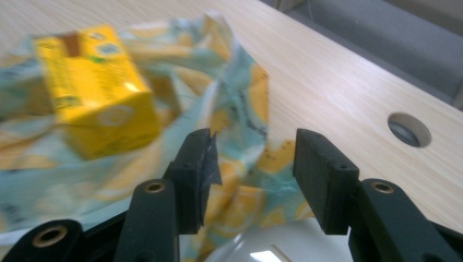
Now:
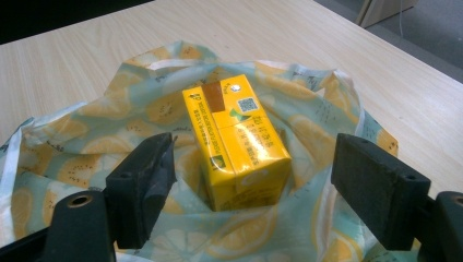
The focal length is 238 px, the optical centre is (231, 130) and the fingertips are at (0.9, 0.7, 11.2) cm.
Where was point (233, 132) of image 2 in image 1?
[86, 74]
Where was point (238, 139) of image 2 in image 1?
[91, 79]
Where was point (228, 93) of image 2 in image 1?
[86, 40]
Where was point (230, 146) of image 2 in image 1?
[82, 86]
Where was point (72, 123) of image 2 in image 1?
out of view
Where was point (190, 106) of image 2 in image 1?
[38, 53]
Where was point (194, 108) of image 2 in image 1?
[43, 55]
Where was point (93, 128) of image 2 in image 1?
out of view
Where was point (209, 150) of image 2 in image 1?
[55, 91]
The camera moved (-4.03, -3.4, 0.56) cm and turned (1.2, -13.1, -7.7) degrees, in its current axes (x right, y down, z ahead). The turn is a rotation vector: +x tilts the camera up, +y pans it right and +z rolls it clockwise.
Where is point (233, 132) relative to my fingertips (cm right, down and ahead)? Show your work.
Same point in image 1: (86, 74)
Lens distortion: small
With the camera's turn undone = (86, 74) rotated by (-1.2, 13.1, 7.7) degrees = (160, 71)
Disparity in x = 160 − 233 = -73 px
Pixels from centre = 160 − 231 = -71 px
Depth = (focal length × move right − pixels from centre × move ahead) ÷ disparity = (238 × (-4.03) − (-71) × 0.56) ÷ (-73) = (-959.14 − (-39.76)) ÷ (-73) = -919.38 ÷ (-73) = 12.6 cm
Right of the camera = (x − centre x) × depth ÷ focal length = (233 − 231) × 12.6 ÷ 238 = 0.1 cm
Down from the camera = (y − centre y) × depth ÷ focal length = (132 − 130) × 12.6 ÷ 238 = 0.1 cm
Offset = (right, down, depth) − fingertips = (0.1, 0.1, 12.6) − (0.9, 0.7, 11.2) = (-0.8, -0.6, 1.4) cm
Between the fingers? maybe
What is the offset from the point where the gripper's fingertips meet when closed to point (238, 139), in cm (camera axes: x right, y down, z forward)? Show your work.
Same point in image 1: (91, 79)
Lens distortion: small
With the camera's turn undone = (91, 79) rotated by (-1.2, 13.1, 7.7) degrees = (164, 76)
Disparity in x = 164 − 238 = -74 px
Pixels from centre = 164 − 231 = -67 px
Depth = (focal length × move right − pixels from centre × move ahead) ÷ disparity = (238 × (-4.03) − (-67) × 0.56) ÷ (-74) = (-959.14 − (-37.52)) ÷ (-74) = -921.62 ÷ (-74) = 12.5 cm
Right of the camera = (x − centre x) × depth ÷ focal length = (238 − 231) × 12.5 ÷ 238 = 0.4 cm
Down from the camera = (y − centre y) × depth ÷ focal length = (139 − 130) × 12.5 ÷ 238 = 0.5 cm
Offset = (right, down, depth) − fingertips = (0.4, 0.5, 12.5) − (0.9, 0.7, 11.2) = (-0.5, -0.2, 1.3) cm
Between the fingers? maybe
